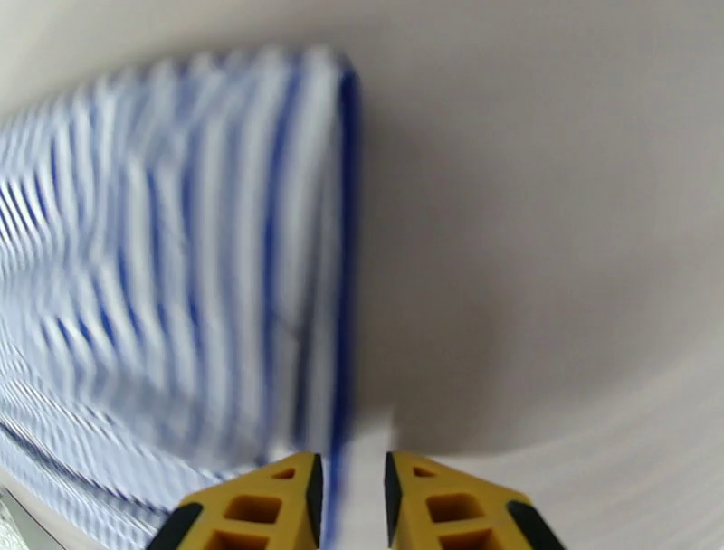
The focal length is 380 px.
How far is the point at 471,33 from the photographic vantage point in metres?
0.06

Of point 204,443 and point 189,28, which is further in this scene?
point 204,443

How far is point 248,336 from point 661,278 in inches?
4.09

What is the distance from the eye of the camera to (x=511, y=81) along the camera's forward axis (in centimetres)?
6.4

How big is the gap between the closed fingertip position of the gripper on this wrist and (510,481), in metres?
0.04

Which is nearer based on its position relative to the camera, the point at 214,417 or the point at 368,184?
the point at 368,184

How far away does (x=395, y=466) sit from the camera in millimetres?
80

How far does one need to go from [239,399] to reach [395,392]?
4.2 centimetres

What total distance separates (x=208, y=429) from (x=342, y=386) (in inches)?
1.85

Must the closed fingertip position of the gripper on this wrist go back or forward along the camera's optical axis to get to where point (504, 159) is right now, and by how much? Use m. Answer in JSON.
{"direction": "back", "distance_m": 0.021}

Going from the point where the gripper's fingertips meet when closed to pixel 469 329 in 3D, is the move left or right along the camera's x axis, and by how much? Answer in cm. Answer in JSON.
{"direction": "right", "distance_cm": 2.1}

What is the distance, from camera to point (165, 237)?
85mm

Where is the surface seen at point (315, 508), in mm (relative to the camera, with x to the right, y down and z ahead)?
(-11, 56, 79)

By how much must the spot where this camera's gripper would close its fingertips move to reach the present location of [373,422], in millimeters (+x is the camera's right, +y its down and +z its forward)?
(1, -12, 3)

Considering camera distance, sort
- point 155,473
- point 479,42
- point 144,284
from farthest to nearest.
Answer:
point 155,473, point 144,284, point 479,42

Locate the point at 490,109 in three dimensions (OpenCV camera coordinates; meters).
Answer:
(0.025, -0.033, 0.067)

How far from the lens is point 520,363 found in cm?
8.2

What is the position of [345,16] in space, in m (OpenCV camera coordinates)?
(-0.003, -0.054, 0.064)

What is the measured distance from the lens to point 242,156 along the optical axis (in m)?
0.08

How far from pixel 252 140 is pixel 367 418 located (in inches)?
2.82

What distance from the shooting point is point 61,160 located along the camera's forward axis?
0.272 ft

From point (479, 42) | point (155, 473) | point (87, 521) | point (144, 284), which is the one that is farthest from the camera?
point (87, 521)

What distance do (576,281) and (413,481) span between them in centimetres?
5.6

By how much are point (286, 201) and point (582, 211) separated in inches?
2.49

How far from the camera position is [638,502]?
0.306 feet

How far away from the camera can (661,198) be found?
65 mm

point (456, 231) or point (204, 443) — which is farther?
point (204, 443)
